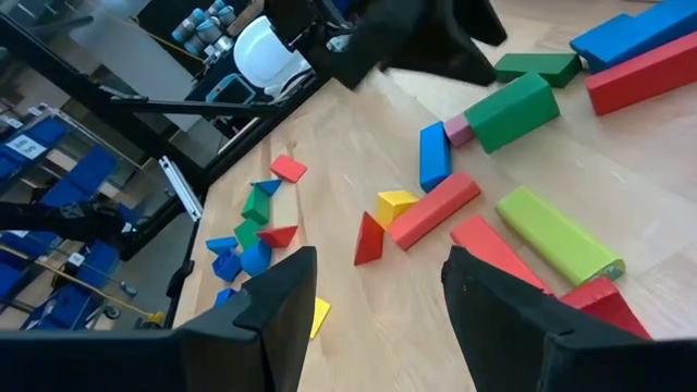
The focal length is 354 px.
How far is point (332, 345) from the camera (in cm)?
26.9
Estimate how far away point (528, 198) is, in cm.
22.5
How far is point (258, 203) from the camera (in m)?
0.485
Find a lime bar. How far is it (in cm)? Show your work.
Location: (557, 235)
Edge pixels: (545, 259), (573, 221)
Size in the image = sqrt((573 - 545)^2 + (259 - 221)^2) = 47 px
True size ≈ 2.6 cm
Depth = focal length * true size / size in the image = 354 * 2.6 / 47 = 19.6 cm
